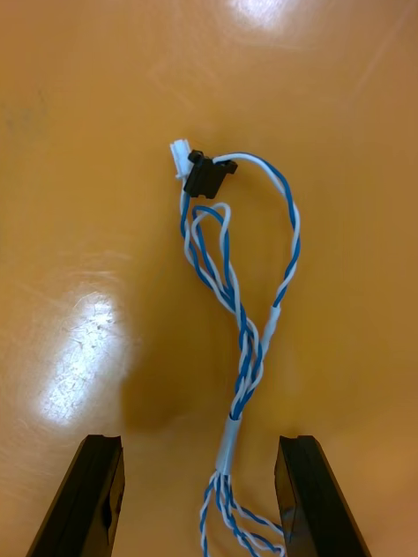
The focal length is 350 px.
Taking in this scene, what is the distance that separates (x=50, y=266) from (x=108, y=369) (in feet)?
0.118

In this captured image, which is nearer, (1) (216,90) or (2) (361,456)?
(1) (216,90)

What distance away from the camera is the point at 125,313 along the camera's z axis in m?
0.101

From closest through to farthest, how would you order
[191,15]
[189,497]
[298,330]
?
[191,15]
[298,330]
[189,497]

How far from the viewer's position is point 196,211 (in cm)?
9.0

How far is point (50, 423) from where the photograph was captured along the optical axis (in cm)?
11.5

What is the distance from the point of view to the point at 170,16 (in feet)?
0.257

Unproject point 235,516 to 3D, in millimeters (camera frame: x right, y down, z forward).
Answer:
(9, 84, 122)

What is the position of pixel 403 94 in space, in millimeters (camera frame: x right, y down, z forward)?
(45, -43, 81)

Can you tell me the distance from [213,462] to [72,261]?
79 millimetres

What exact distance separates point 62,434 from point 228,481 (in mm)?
58

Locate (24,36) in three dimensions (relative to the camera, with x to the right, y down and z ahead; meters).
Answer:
(-0.044, -0.058, 0.081)

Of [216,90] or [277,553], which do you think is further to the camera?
[277,553]

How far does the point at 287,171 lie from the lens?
0.087m

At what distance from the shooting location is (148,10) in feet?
0.256

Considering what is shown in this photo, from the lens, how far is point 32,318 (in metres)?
0.103

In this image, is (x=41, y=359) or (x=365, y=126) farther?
(x=41, y=359)

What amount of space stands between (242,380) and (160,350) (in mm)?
26

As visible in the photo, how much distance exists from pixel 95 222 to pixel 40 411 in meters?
0.068

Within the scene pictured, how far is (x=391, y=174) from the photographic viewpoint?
0.086 m

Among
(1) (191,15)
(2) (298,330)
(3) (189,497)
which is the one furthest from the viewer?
(3) (189,497)

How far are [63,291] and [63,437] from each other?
0.175 feet

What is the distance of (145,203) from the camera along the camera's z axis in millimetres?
91
